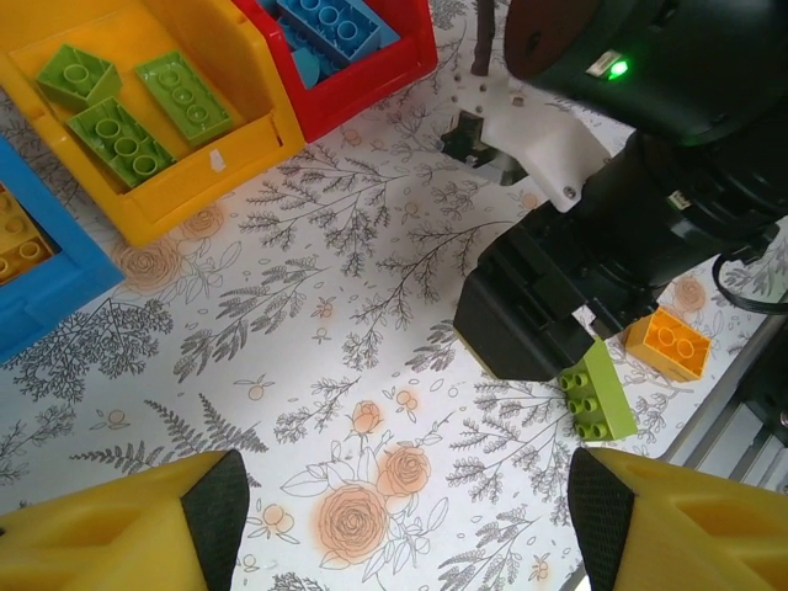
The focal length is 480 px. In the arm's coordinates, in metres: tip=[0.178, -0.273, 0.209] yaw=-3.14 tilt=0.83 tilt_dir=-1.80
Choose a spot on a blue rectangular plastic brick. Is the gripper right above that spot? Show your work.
Blue rectangular plastic brick: pixel (333, 25)
Where the gripper would land: (324, 473)
Offset right in the picture ≈ -0.011 m
Offset up in the picture ≈ 0.274 m
Picture right, in the arm's axes = (cos(yaw), sin(yaw)) = (cos(-3.14), sin(-3.14)) = (-1.000, -0.002)
Picture up, in the arm's axes = (-sin(yaw), cos(yaw)) = (0.002, -1.000)
Move = offset right × picture right + offset up × picture up = -0.011 × (-1.000, -0.002) + 0.274 × (0.002, -1.000) = (0.012, -0.274) m
New position = tip + move = (0.178, -0.273) + (0.012, -0.274) = (0.190, -0.547) m
Distance to move = √(0.012² + (-0.274)²) = 0.274 m
Lined up (within 0.02 m)? 0.274 ≥ 0.02, so no
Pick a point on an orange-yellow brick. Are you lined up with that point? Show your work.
Orange-yellow brick: pixel (660, 339)
Where the gripper would land: (324, 473)
Offset right in the picture ≈ 0.220 m
Offset up in the picture ≈ 0.082 m
Picture right, in the arm's axes = (cos(yaw), sin(yaw)) = (cos(-3.14), sin(-3.14)) = (-1.000, -0.002)
Picture up, in the arm's axes = (-sin(yaw), cos(yaw)) = (0.002, -1.000)
Move = offset right × picture right + offset up × picture up = 0.220 × (-1.000, -0.002) + 0.082 × (0.002, -1.000) = (-0.220, -0.082) m
New position = tip + move = (0.178, -0.273) + (-0.220, -0.082) = (-0.042, -0.355) m
Distance to move = √((-0.220)² + (-0.082)²) = 0.235 m
Lined up (within 0.02 m)? 0.235 ≥ 0.02, so no
